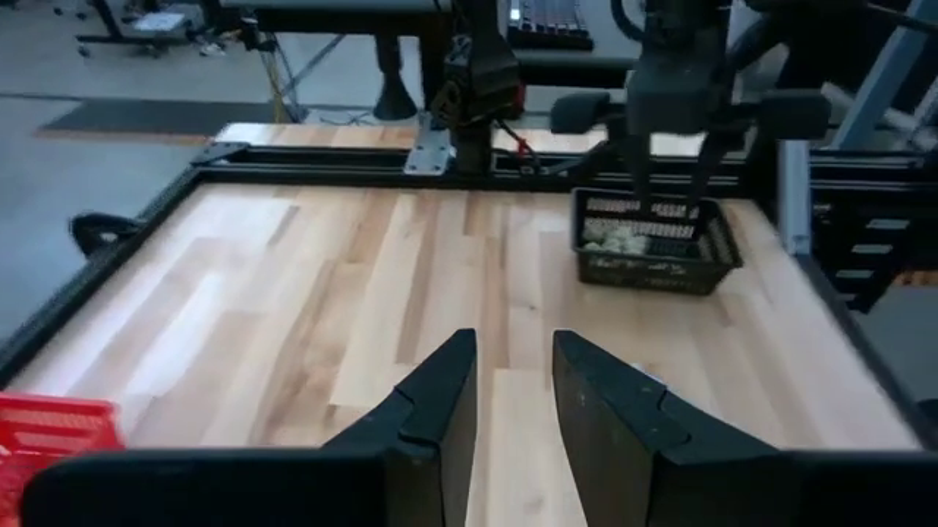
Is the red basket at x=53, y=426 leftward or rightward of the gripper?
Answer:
left
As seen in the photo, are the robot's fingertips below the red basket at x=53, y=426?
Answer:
No.
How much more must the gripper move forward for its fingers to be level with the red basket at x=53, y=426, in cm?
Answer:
Close to 17 cm.
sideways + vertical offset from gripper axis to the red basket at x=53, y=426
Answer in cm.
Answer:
Move 30 cm to the left and 16 cm down.
